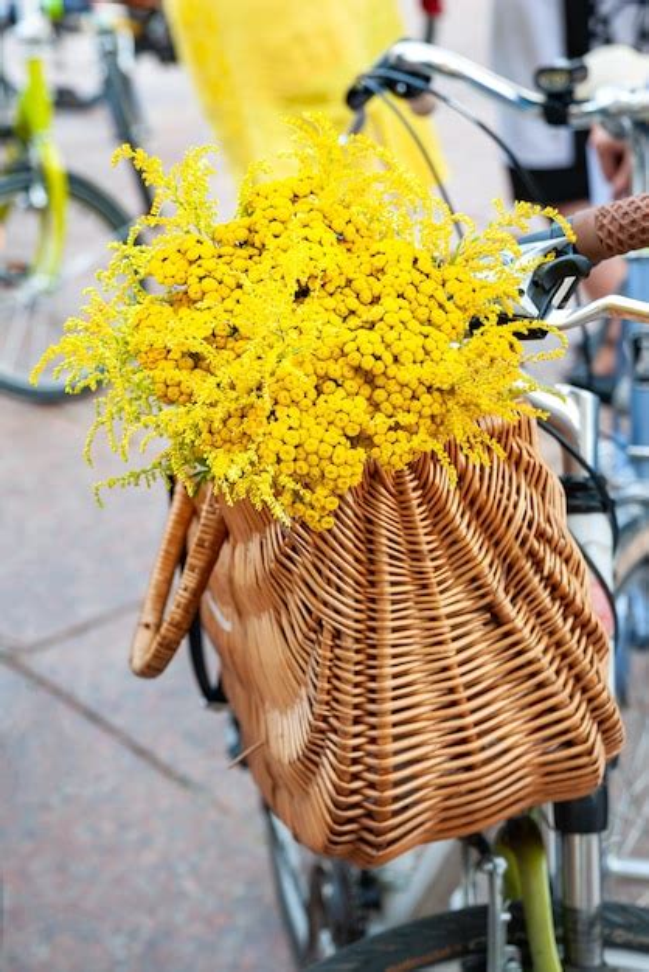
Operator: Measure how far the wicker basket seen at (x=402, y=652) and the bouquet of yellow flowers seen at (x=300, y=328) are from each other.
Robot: 0.25 m
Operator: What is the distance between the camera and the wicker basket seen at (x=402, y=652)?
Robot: 1.49 m
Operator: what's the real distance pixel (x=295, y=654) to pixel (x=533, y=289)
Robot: 0.33 m
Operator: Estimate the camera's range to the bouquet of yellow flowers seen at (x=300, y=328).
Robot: 1.43 m
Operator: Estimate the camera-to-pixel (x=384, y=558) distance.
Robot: 1.47 m
